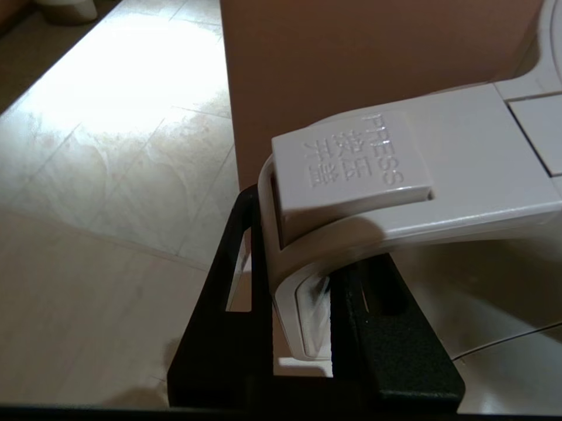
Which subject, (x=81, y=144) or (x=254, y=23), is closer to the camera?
(x=254, y=23)

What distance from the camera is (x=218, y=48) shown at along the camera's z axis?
178.7 centimetres

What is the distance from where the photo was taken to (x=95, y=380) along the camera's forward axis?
37.01 inches

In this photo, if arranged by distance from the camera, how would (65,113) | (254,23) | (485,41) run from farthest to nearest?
1. (65,113)
2. (254,23)
3. (485,41)

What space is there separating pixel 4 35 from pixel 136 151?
117.3cm

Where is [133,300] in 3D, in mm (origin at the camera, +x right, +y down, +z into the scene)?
(-421, 255, 1065)

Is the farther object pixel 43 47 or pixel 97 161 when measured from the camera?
pixel 43 47

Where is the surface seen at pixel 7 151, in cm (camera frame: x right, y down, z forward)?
(-104.7, -22.5, 140.4)

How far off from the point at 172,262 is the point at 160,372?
1.037 ft

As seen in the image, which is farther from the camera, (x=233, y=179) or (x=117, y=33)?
(x=117, y=33)

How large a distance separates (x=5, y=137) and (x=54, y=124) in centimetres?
19.0

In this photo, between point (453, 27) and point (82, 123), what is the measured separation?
1.459m

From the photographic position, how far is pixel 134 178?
1.327 metres

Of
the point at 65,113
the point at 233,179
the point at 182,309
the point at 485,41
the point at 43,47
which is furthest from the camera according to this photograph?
the point at 43,47

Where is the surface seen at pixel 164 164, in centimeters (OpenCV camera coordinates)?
(-42.4, -16.7, 136.5)

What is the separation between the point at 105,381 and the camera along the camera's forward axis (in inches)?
36.97

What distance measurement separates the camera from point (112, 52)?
1774mm

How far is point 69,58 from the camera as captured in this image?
5.738 feet

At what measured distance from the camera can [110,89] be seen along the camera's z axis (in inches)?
63.64

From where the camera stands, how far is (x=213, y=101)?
5.147ft

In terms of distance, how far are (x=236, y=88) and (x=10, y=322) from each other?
969mm

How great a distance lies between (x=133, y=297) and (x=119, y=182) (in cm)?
44.8

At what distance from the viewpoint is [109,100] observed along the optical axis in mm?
1574
